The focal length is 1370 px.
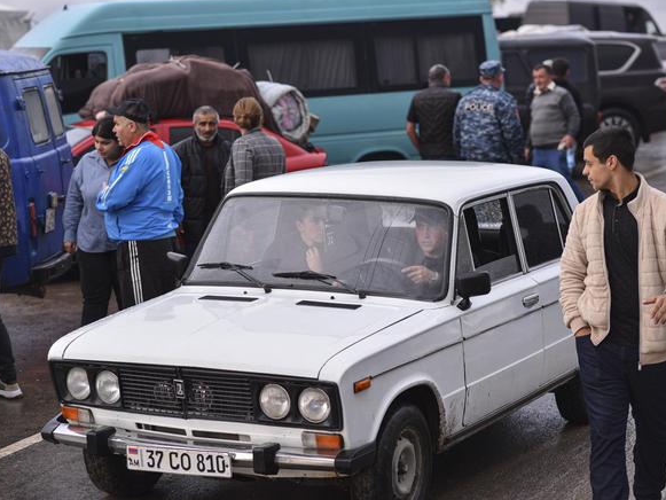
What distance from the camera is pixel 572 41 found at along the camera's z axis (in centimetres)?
2055

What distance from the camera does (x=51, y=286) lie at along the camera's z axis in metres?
13.1

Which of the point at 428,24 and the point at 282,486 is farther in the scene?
the point at 428,24

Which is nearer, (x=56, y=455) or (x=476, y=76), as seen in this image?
(x=56, y=455)

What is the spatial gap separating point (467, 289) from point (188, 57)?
8.71 metres

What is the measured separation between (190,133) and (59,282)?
1930 mm

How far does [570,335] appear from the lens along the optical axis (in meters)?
7.49

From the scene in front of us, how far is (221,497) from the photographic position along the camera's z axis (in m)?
6.57

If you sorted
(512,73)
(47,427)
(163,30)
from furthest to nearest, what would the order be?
1. (512,73)
2. (163,30)
3. (47,427)

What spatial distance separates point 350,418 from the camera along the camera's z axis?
18.3ft

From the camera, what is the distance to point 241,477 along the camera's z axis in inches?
228

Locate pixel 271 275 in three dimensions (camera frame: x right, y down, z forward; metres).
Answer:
(-0.31, 0.13, 6.79)

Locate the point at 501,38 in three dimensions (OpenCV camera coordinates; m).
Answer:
(2.57, -3.23, 20.91)

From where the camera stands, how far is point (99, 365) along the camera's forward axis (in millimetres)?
6075

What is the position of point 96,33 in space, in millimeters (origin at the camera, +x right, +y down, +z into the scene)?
(-2812, -2573, 16275)

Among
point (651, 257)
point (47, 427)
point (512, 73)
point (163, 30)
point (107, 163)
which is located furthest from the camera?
point (512, 73)

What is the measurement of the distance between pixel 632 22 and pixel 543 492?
28674 mm

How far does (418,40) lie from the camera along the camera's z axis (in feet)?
59.4

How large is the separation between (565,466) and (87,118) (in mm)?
8269

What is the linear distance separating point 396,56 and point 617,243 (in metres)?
12.8

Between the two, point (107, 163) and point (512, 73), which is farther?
point (512, 73)

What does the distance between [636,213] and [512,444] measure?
93.4 inches

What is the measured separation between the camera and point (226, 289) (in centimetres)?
688
